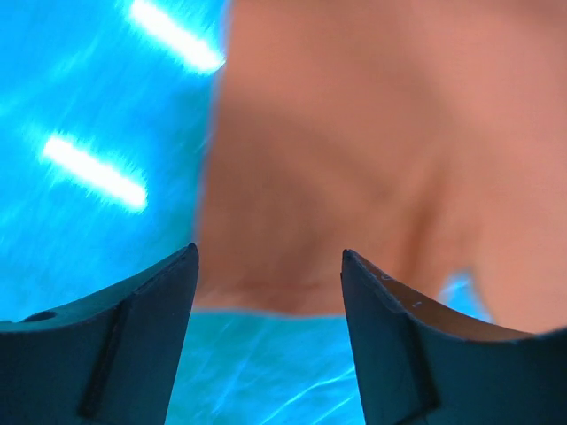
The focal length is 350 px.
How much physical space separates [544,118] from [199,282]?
0.738 feet

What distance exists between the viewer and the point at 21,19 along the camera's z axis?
13.9cm

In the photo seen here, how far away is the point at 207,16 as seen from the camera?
0.498 feet

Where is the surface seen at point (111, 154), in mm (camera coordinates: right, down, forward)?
(-80, -28, 161)

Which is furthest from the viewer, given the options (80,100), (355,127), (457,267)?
(457,267)

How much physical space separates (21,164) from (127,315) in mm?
117

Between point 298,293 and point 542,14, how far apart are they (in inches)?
8.02

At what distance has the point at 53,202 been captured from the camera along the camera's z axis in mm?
163

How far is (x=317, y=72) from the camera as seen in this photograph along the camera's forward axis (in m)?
0.169

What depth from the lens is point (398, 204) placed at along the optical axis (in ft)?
0.664

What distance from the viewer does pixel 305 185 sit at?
0.187m

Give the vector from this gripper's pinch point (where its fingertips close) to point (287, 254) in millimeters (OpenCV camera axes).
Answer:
(9, 5, 48)

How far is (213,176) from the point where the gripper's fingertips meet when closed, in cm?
5.3

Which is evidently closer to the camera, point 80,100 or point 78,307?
point 78,307

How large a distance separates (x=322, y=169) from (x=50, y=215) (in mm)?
136

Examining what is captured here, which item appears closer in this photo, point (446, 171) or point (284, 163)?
point (284, 163)

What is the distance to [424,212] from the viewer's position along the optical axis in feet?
0.684

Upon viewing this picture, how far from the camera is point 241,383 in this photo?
221mm

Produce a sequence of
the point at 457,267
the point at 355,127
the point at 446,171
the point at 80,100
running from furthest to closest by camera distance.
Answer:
the point at 457,267 → the point at 446,171 → the point at 355,127 → the point at 80,100

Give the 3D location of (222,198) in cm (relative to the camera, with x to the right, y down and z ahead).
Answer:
(-3.1, -0.8, 17.9)

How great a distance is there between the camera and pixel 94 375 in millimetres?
70

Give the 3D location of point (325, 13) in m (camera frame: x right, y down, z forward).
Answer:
(0.020, -0.094, 0.161)

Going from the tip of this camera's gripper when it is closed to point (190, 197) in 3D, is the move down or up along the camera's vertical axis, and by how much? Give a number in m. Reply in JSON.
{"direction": "up", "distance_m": 0.026}

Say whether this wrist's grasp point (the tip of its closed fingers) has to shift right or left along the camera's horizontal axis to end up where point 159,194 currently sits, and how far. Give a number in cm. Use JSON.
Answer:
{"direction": "left", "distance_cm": 5.5}

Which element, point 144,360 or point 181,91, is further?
point 181,91

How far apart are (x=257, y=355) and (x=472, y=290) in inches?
6.00

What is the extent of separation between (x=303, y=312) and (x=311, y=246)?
1.72 inches
